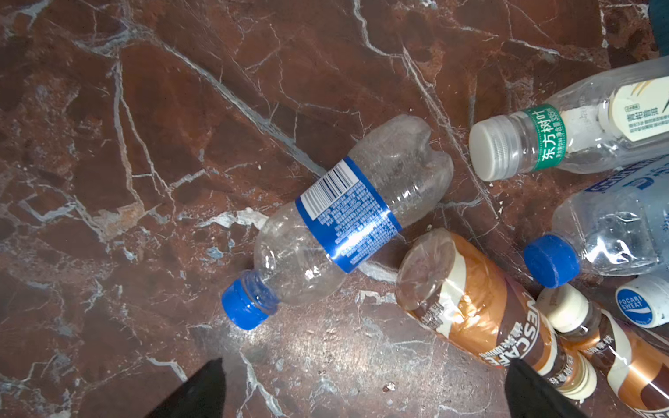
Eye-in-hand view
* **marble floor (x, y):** [127, 84]
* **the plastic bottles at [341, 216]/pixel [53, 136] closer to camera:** The plastic bottles at [341, 216]
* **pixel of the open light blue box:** No open light blue box visible
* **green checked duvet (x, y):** Green checked duvet not found
